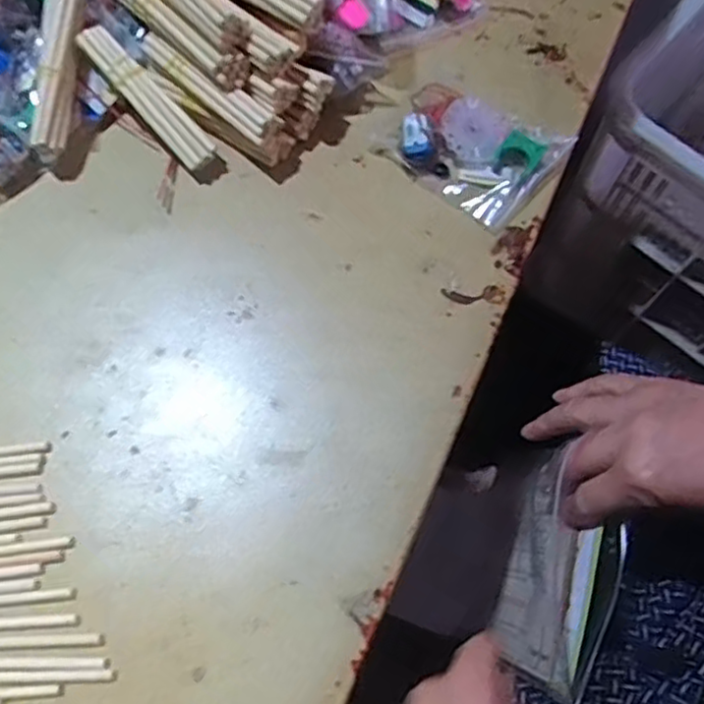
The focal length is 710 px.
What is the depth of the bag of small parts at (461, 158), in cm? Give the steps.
Edge pixels: (412, 95), (545, 185)
Physical span ≈ 9.6 cm
Span in the image = √((545 − 412)² + (185 − 95)²) = 161 px
Depth = focal length × physical span / span in the image = 710 × 9.6 / 161 = 42.3 cm
